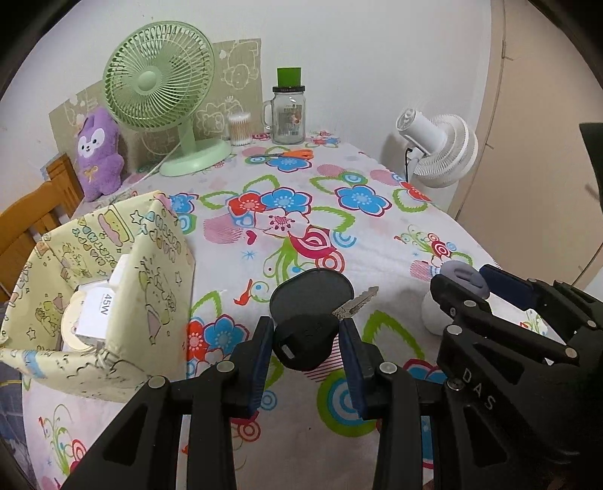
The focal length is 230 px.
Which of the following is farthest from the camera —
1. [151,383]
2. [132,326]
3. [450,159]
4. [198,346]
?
[450,159]

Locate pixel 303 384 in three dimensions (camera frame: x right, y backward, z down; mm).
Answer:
(0, -158, 91)

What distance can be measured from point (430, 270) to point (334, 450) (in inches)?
8.07

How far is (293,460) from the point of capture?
118 millimetres

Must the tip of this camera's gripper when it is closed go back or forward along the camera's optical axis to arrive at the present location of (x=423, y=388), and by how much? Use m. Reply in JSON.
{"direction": "back", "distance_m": 0.064}

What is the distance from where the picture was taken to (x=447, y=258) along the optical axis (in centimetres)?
24.6

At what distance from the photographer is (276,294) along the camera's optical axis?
189 millimetres

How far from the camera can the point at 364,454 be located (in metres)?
0.12

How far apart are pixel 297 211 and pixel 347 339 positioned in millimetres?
225

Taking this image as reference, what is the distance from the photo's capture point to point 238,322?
19.2 cm

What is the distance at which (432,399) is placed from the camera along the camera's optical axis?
2.38 inches

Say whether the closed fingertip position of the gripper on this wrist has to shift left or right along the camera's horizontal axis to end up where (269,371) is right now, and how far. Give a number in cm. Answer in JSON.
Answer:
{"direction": "left", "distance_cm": 2.6}

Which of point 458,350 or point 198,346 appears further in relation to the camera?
point 198,346

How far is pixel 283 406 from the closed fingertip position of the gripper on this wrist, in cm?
7.3

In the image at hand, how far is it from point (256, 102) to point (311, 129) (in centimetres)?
17.3

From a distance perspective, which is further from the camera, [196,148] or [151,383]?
[196,148]

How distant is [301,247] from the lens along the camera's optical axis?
25.3cm

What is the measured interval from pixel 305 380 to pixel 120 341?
13.0cm

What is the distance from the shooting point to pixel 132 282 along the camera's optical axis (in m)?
0.10

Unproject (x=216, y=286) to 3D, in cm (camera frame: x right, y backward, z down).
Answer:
(-8.6, -21.7, 2.2)

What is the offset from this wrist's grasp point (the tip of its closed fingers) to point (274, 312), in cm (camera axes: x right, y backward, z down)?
(-2.3, -4.6, 0.3)

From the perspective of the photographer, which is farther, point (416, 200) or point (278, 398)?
point (416, 200)

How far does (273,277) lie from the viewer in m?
0.23

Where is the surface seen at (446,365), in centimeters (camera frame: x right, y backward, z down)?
(5.7, -7.4, 4.1)

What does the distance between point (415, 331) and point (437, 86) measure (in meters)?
0.95

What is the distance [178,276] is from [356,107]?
70.7cm

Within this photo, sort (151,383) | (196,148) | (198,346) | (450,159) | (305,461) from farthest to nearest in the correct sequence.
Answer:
(450,159) > (196,148) > (198,346) > (305,461) > (151,383)
